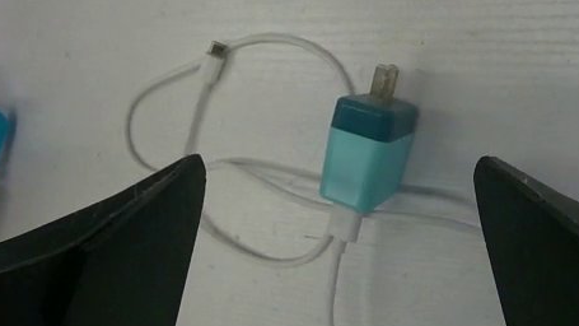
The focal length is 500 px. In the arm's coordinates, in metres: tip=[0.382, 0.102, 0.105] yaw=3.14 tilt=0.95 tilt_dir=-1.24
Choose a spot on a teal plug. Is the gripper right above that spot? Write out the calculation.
Teal plug: at (372, 125)
Going straight down, the gripper lands at: (425, 147)
Offset right in the picture ≈ -0.011 m
Offset up in the picture ≈ 0.011 m
Picture right, in the arm's axes = (cos(yaw), sin(yaw)) = (cos(3.14), sin(3.14)) = (-1.000, 0.002)
Picture up, in the arm's axes = (-sin(yaw), cos(yaw)) = (-0.002, -1.000)
Move = offset right · picture right + offset up · picture up = -0.011 · (-1.000, 0.002) + 0.011 · (-0.002, -1.000) = (0.011, -0.011) m
Target = tip + move = (0.382, 0.102) + (0.011, -0.011) = (0.393, 0.091) m
Distance to move = √(0.011² + (-0.011)²) = 0.016 m
Lined up (within 0.02 m)? 0.016 < 0.02, so yes
